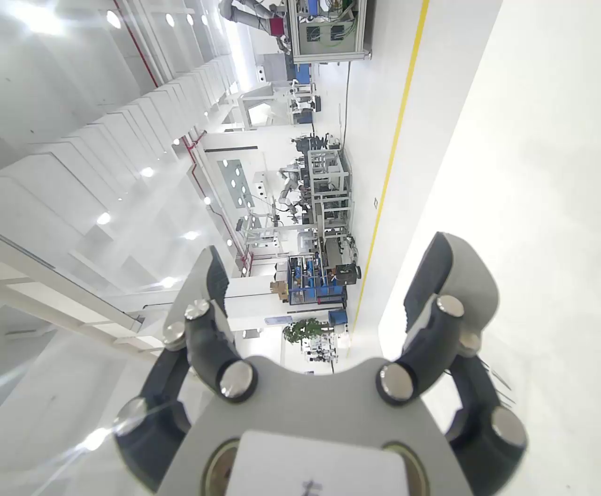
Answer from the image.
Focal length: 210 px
Comparing how far the surface at (344, 76) and the surface at (329, 287) are from the camera, the nearer is the surface at (344, 76).
As the crow flies, the surface at (235, 251) to the surface at (364, 147) is 5.59 meters.
Measured from the camera, the closer of the surface at (235, 251) and the surface at (79, 455) is the surface at (79, 455).
Looking at the surface at (364, 147) and the surface at (96, 405), the camera sits closer to the surface at (364, 147).
The estimated distance from the surface at (344, 76) to the surface at (342, 263) is 3.53 meters.
